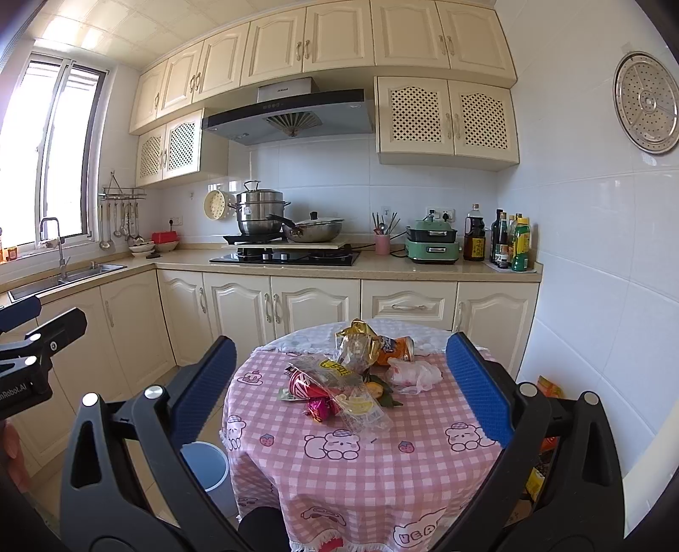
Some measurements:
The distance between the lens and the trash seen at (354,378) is 38 centimetres.
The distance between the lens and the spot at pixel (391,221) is 155 centimetres.
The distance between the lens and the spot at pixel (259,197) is 135 centimetres.
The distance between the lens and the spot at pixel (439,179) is 147 centimetres.
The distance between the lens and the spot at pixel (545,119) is 74 centimetres.
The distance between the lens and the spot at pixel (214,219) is 176 centimetres.
